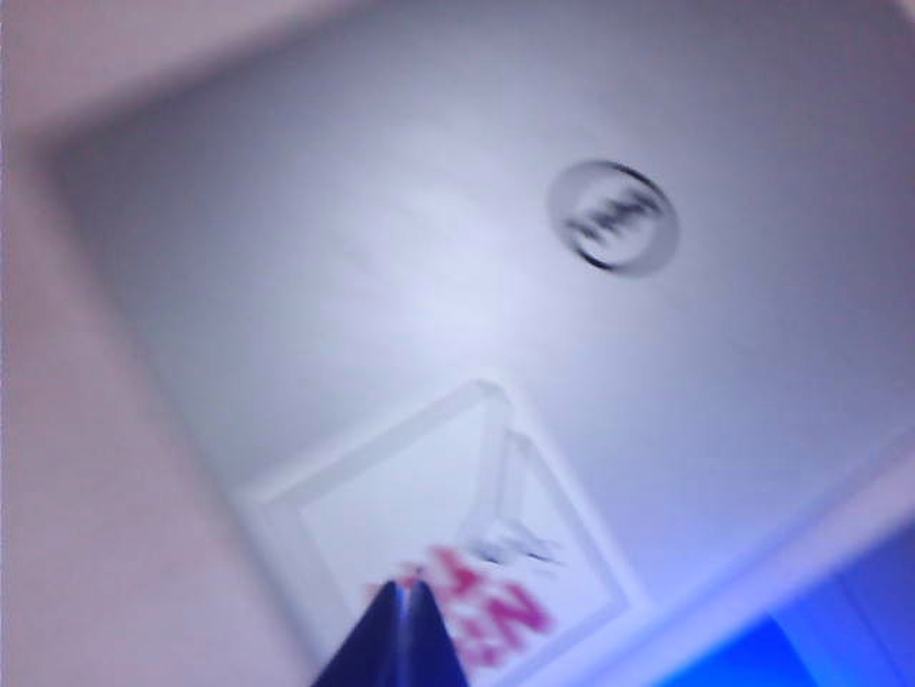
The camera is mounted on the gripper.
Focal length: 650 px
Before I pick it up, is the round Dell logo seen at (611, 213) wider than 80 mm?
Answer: nope
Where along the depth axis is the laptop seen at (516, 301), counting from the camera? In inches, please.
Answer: 8.4
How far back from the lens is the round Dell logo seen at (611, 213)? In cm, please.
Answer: 22.3
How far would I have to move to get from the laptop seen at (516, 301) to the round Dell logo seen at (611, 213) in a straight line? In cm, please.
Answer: 4.6
